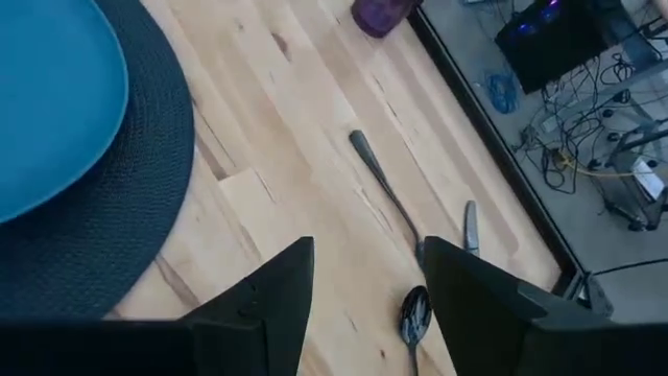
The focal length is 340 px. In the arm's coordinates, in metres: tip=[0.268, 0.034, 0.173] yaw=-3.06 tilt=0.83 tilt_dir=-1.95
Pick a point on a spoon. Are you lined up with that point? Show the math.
Spoon: pixel (415, 307)
Spot straight below the gripper: (247, 288)
Gap right in the picture ~ 0.158 m
Gap up in the picture ~ -0.012 m
Picture right, in the arm's axes = (cos(yaw), sin(yaw)) = (cos(-3.06), sin(-3.06)) = (-0.997, -0.082)
Picture up, in the arm's axes = (-sin(yaw), cos(yaw)) = (0.082, -0.997)
Move = gap right * picture right + gap up * picture up = 0.158 * (-0.997, -0.082) + (-0.012) * (0.082, -0.997) = (-0.159, -0.001) m
New position = tip + move = (0.268, 0.034) + (-0.159, -0.001) = (0.109, 0.033) m
Distance to move = sqrt((-0.159)**2 + (-0.001)**2) = 0.159 m
Lined up (within 0.02 m)? 0.159 >= 0.02, so no
